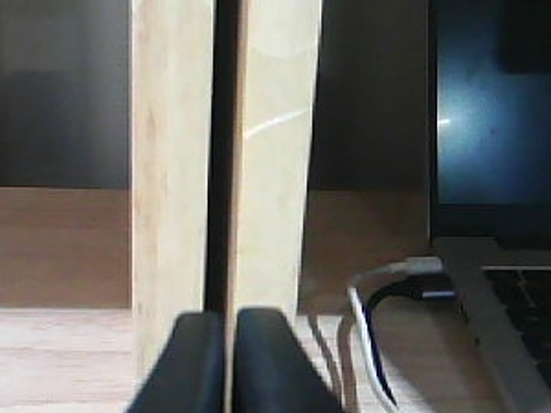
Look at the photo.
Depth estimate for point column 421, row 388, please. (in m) ~0.377m
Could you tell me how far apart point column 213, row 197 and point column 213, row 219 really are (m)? ~0.005m
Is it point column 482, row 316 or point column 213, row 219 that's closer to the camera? Point column 213, row 219
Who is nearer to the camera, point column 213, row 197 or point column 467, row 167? Point column 213, row 197
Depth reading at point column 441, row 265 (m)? ~0.448m
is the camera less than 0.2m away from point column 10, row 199 No
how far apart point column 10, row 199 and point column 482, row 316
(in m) ~0.263m
